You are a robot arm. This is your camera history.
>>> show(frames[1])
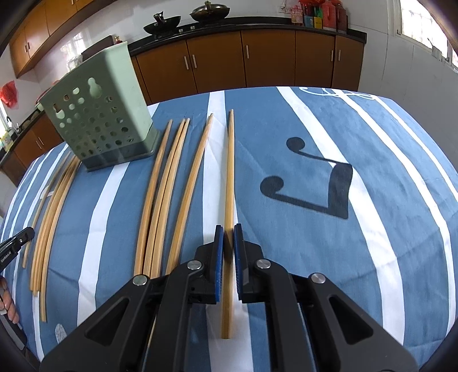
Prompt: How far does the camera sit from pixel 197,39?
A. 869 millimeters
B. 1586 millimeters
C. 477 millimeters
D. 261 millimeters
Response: A

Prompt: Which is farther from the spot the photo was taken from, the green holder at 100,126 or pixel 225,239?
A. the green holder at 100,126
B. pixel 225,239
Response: A

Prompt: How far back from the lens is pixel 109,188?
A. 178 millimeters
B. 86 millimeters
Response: A

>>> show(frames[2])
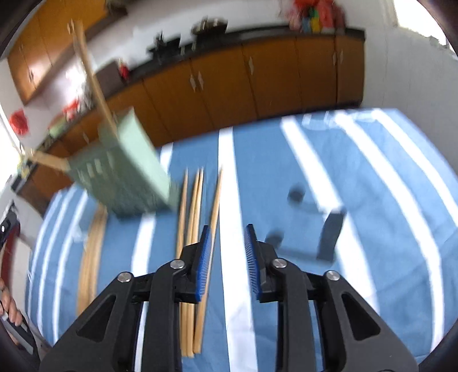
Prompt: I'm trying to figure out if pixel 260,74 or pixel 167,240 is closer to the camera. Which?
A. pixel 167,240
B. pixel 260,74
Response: A

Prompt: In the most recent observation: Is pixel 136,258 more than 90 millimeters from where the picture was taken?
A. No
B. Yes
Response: B

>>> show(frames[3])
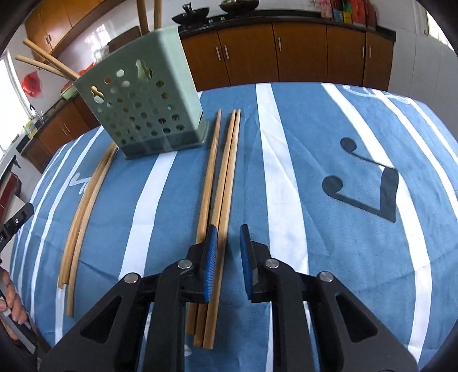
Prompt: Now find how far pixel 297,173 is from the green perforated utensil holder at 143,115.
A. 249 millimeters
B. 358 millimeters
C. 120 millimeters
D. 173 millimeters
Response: D

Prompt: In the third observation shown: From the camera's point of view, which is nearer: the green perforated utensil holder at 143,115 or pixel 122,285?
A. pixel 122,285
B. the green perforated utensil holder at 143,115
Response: A

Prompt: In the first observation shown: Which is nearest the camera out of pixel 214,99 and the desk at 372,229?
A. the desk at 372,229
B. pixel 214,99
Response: A

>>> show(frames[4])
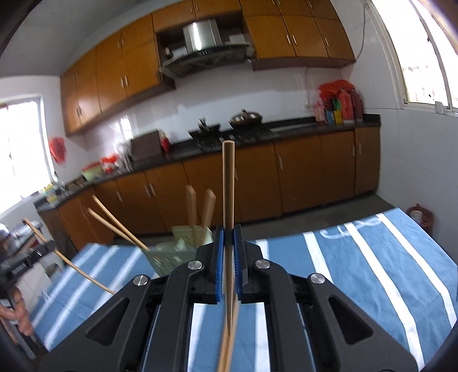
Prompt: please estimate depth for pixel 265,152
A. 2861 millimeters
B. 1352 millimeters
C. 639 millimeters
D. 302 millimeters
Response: B

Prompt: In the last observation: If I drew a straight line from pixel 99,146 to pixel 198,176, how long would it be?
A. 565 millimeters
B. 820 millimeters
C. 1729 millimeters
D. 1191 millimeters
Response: C

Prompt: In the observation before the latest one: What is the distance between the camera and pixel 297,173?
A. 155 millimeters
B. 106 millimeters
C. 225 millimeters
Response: A

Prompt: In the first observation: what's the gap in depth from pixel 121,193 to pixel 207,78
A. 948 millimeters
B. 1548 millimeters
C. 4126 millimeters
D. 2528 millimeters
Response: A

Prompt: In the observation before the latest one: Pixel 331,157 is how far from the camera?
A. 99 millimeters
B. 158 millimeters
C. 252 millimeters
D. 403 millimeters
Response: B

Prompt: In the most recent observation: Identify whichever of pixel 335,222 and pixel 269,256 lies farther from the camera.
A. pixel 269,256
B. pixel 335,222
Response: B

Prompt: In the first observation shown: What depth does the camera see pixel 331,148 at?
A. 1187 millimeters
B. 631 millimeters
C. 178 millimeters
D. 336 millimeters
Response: C

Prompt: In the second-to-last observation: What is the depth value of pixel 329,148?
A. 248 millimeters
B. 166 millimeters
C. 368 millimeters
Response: B

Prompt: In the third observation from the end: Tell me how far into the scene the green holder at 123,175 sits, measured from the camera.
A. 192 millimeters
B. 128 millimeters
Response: A

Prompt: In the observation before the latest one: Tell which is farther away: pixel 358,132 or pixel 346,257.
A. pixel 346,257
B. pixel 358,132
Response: B

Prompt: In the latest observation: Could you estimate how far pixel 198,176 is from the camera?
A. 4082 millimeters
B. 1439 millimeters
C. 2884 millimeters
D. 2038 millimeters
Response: B

